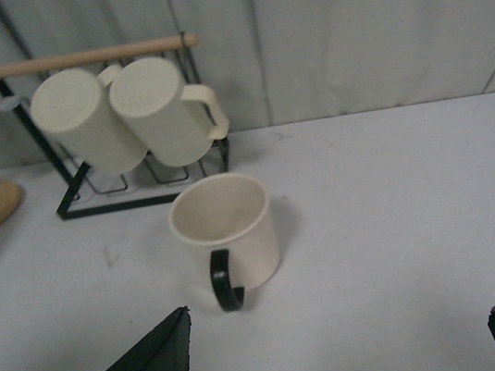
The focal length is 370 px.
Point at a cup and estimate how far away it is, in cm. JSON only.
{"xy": [219, 216], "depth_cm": 40.5}
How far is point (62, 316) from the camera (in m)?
0.388
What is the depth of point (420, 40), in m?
0.504
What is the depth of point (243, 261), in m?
0.342
